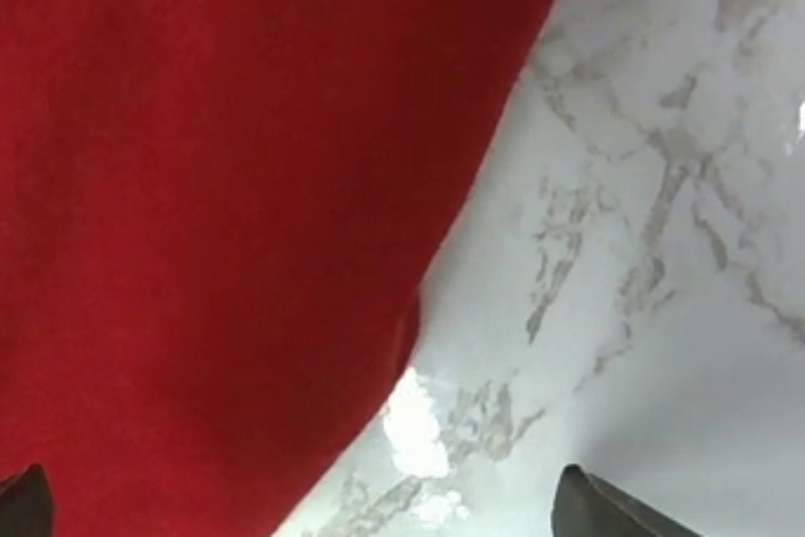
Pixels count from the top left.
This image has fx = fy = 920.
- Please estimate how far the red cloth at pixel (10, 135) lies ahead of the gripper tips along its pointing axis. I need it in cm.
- 5.2 centimeters
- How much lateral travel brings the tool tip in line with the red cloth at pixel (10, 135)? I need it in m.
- left 0.049 meters
